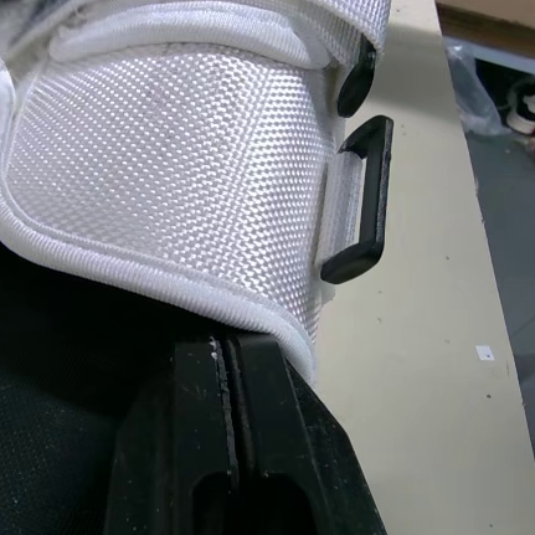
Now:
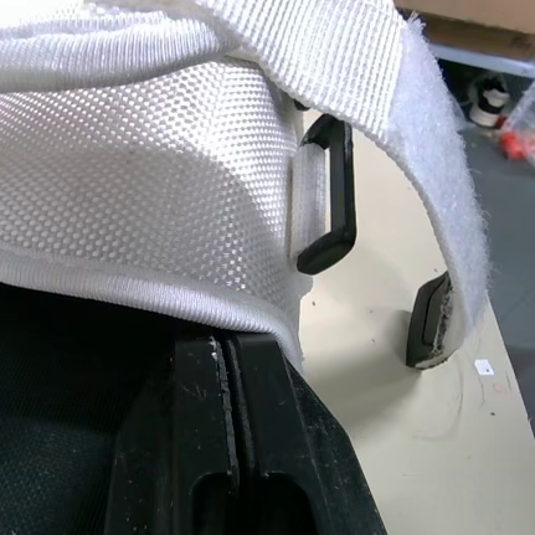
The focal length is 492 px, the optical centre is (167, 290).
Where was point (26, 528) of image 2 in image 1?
moved
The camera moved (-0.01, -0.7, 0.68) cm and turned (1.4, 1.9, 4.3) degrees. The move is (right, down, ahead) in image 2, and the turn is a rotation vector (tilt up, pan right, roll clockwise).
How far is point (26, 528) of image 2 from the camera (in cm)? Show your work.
Match in image 1: it moved, so can't triangulate
Depth ≈ 8.2 cm
